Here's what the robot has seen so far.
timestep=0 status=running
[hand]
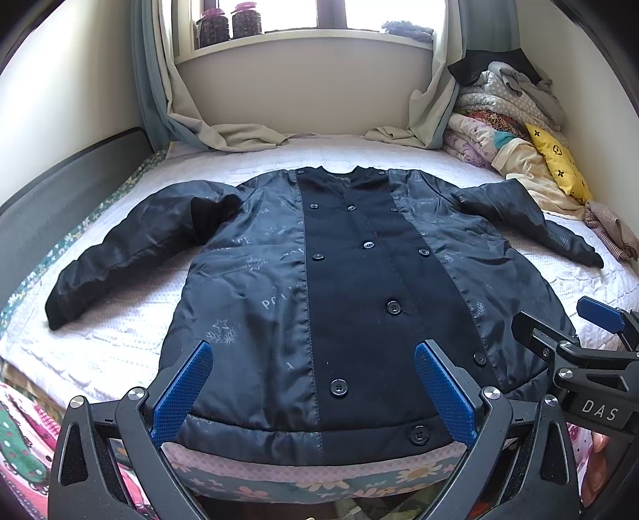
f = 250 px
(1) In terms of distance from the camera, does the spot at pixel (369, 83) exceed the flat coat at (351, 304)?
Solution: Yes
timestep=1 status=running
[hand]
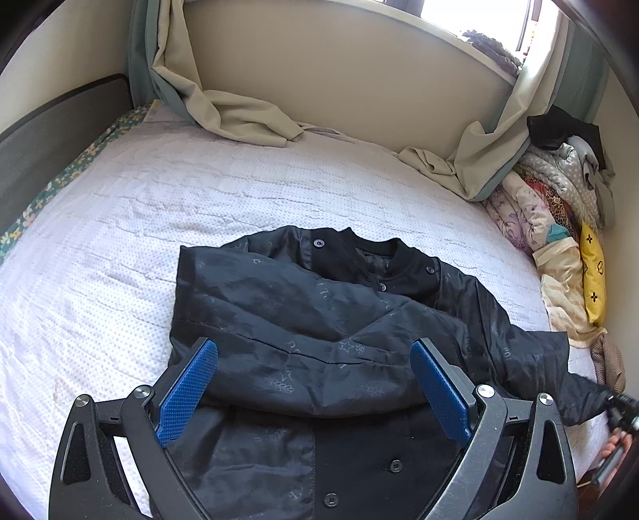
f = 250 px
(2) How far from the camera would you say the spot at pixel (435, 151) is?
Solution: Around 78.6 cm.
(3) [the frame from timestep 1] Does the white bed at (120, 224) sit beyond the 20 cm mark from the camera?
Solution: Yes
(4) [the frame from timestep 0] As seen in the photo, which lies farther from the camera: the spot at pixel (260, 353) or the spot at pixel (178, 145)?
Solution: The spot at pixel (178, 145) is deeper.
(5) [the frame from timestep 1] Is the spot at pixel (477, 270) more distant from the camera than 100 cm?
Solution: No
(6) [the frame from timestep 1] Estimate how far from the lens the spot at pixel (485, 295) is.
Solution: Around 35.3 cm.
